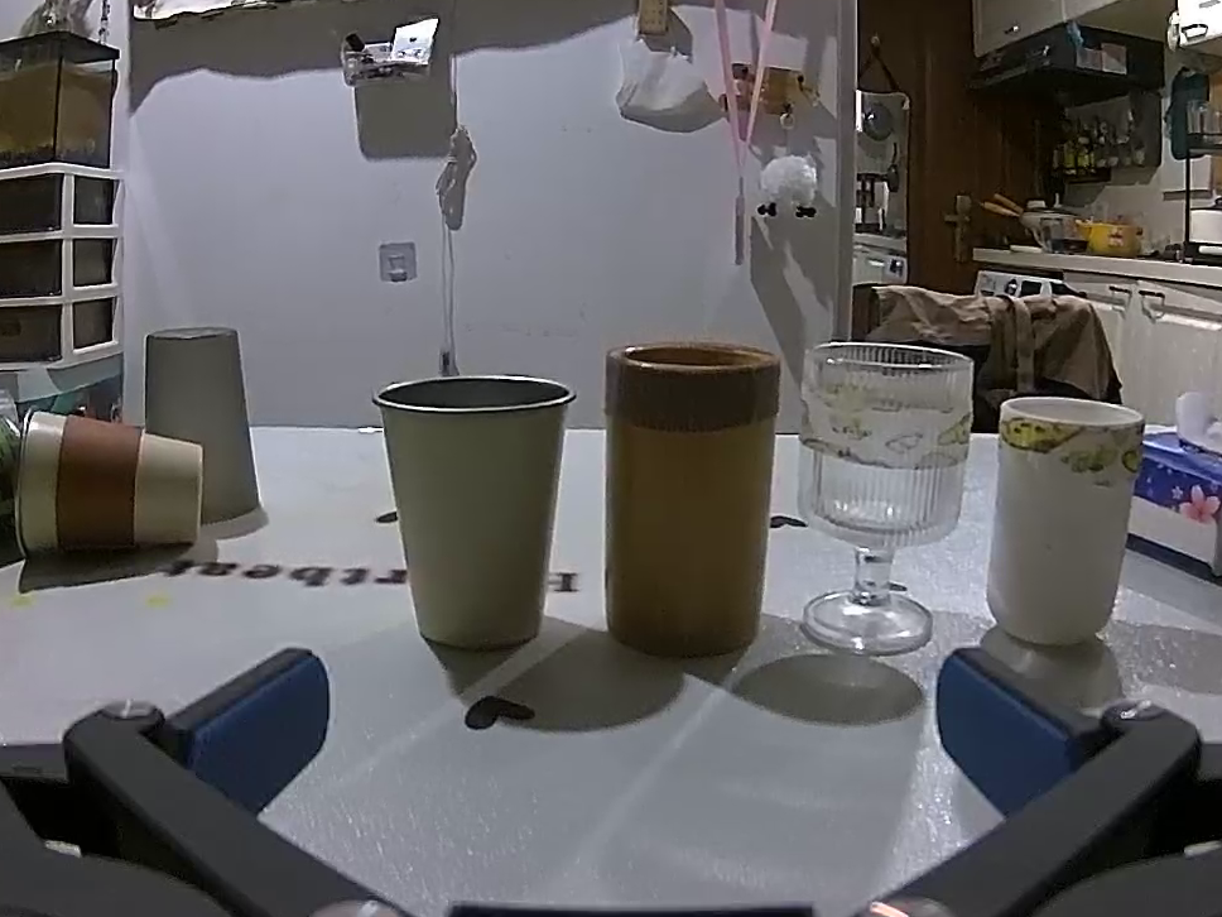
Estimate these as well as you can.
Q1. From the viewpoint of someone looking back toward the camera, is the grey cup near (476, 450) right of the tan cup near (686, 409)?
(1) no (2) yes
A1. (2)

Q2. A person stands opposite the camera, facing it. Is 'reach right from the white mug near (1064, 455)' the right advice for getting the grey cup near (476, 450)?
(1) yes (2) no
A2. (1)

Q3. Suppose someone pokes the tissue pack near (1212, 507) so it slides right in the picture; does it go toward the centre or away from the centre of the frame?
(1) toward the centre (2) away from the centre
A3. (2)

Q4. To bring the tan cup near (686, 409) toward the tissue pack, should the gripper drag it leftward in the image?
(1) no (2) yes
A4. (1)

